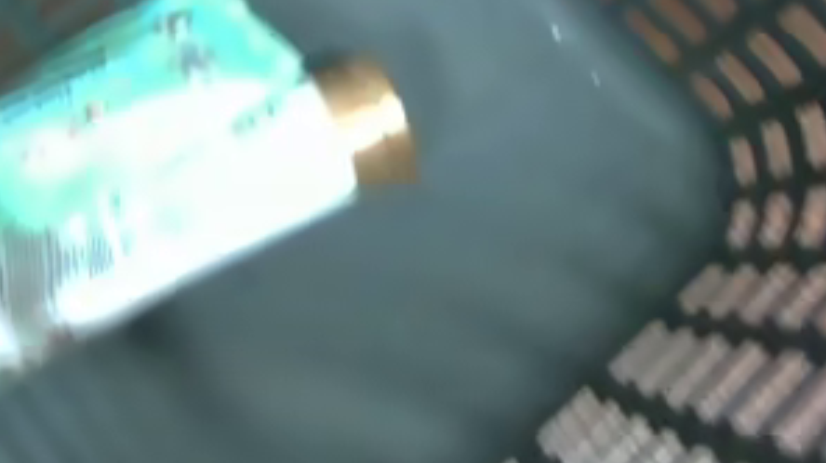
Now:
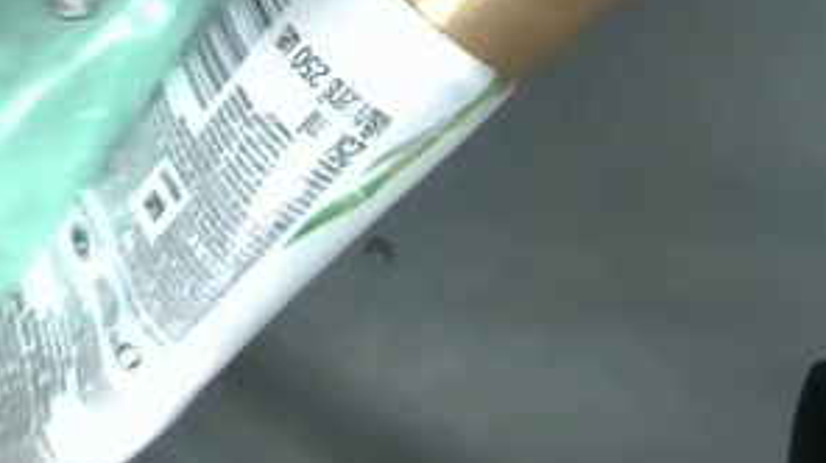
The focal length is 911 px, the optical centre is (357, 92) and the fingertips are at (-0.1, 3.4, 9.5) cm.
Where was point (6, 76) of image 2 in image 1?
[143, 100]
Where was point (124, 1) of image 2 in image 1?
[221, 88]
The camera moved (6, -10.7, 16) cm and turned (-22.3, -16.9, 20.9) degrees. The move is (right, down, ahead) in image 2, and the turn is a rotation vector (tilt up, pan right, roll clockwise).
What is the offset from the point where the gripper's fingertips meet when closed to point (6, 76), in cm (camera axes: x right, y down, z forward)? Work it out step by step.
Match in image 1: (143, 100)
Lens distortion: small
Corrected for the turn = (143, 100) rotated by (22.3, 16.9, -20.9) degrees = (359, -230)
Disparity in x = 359 - 6 = 353 px
Pixels from centre = 359 - 357 = 2 px
Depth = (focal length × move right - pixels from centre × move ahead) / disparity = (911 × 6 - 2 × 16) / 353 = (5466 - 32) / 353 = 5434 / 353 = 15.4 cm
Right of the camera = (x - centre x) × depth / focal length = (6 - 357) × 15.4 / 911 = -5.9 cm
Down from the camera = (y - centre y) × depth / focal length = (76 - 92) × 15.4 / 911 = -0.3 cm
From the fingertips = (right, down, depth) - fingertips = (-5.9, -0.3, 15.4) - (-0.1, 3.4, 9.5) = (-5.8, -3.7, 5.9) cm
Between the fingers? no
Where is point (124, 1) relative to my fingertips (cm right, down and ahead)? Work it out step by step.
Match in image 1: (221, 88)
Lens distortion: small
Corrected for the turn = (221, 88) rotated by (22.3, 16.9, -20.9) degrees = (428, -277)
Disparity in x = 428 - 124 = 304 px
Pixels from centre = 428 - 357 = 71 px
Depth = (focal length × move right - pixels from centre × move ahead) / disparity = (911 × 6 - 71 × 16) / 304 = (5466 - 1136) / 304 = 4330 / 304 = 14.2 cm
Right of the camera = (x - centre x) × depth / focal length = (124 - 357) × 14.2 / 911 = -3.6 cm
Down from the camera = (y - centre y) × depth / focal length = (1 - 92) × 14.2 / 911 = -1.4 cm
From the fingertips = (right, down, depth) - fingertips = (-3.6, -1.4, 14.2) - (-0.1, 3.4, 9.5) = (-3.5, -4.8, 4.7) cm
Between the fingers? no
